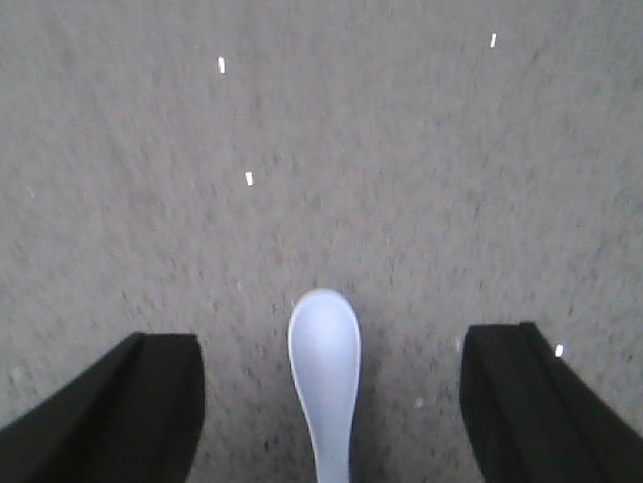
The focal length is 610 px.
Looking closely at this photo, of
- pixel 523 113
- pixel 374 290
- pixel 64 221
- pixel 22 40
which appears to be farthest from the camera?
pixel 22 40

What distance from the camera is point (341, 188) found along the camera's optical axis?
0.381m

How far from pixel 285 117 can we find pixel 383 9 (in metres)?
0.131

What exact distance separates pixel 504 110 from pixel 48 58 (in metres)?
0.327

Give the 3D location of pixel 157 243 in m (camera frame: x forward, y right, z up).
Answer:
(0.365, -0.097, -0.001)

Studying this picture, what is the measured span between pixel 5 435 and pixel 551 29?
462 mm

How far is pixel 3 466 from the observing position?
7.1 cm

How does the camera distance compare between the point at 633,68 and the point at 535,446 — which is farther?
the point at 633,68

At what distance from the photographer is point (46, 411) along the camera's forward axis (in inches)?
3.27

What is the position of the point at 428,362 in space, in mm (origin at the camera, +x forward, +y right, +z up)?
(326, 57, -64)

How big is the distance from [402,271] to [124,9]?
12.01 inches

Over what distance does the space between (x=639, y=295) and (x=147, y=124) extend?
32.2cm

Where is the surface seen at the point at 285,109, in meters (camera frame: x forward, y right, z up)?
(0.414, -0.025, 0.090)

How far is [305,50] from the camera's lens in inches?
17.44

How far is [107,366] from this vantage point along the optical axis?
0.096m

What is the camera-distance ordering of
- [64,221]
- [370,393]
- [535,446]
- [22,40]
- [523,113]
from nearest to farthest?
[535,446] < [370,393] < [64,221] < [523,113] < [22,40]

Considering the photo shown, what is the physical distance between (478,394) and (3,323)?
31.8cm

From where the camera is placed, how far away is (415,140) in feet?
1.308

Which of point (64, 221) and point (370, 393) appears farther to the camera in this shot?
point (64, 221)

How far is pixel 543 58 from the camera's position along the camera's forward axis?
0.433 metres

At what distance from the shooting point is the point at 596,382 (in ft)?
1.044

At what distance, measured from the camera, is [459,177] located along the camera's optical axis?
383 mm
